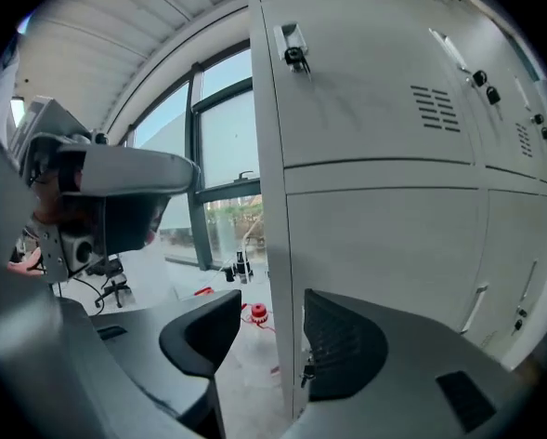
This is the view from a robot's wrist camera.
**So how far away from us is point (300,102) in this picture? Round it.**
5 in.

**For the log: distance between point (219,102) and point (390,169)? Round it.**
53 in.

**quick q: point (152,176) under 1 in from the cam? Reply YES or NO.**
NO.

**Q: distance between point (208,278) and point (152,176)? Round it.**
46 in.

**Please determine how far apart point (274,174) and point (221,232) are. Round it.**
43 in.

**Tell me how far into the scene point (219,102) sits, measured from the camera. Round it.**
37 in.

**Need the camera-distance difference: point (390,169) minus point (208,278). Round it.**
-36 in.

